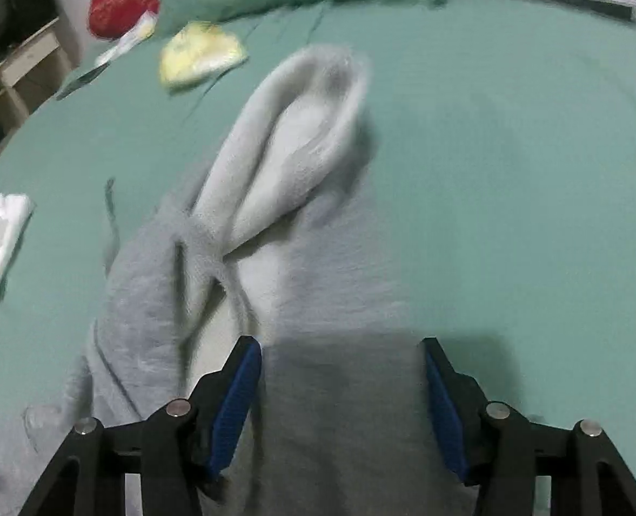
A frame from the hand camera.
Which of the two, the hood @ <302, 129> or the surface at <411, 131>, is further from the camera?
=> surface at <411, 131>
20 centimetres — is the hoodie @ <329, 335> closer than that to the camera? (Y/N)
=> Y.
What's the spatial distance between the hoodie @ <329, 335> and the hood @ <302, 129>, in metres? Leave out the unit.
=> 0.102
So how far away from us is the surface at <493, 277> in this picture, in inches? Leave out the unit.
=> 5.5
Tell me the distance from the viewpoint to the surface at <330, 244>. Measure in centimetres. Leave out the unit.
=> 16.1
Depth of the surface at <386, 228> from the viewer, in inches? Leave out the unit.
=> 6.5
